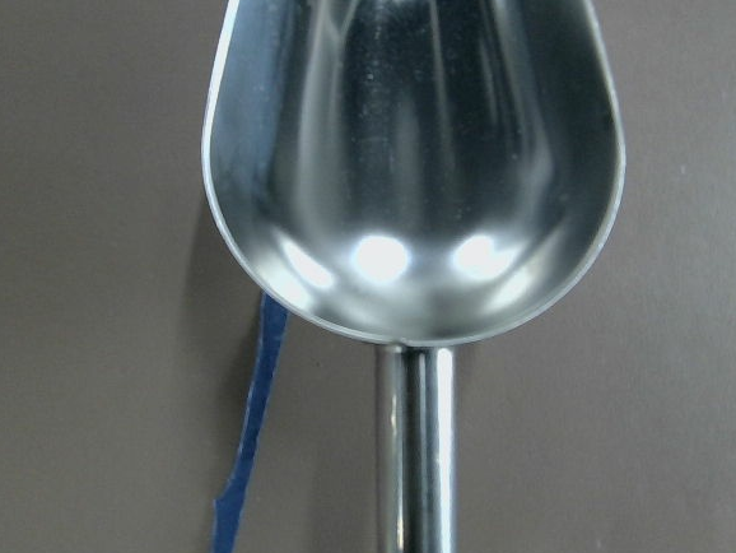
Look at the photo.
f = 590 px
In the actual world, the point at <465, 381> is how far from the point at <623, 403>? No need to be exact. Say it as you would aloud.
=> five centimetres
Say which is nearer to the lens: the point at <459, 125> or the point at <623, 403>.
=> the point at <459, 125>
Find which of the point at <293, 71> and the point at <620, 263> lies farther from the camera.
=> the point at <620, 263>
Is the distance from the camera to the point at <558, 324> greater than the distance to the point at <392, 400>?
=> yes
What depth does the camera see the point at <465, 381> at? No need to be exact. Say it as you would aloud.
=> twenty centimetres
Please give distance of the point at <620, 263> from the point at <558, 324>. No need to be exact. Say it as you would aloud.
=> three centimetres
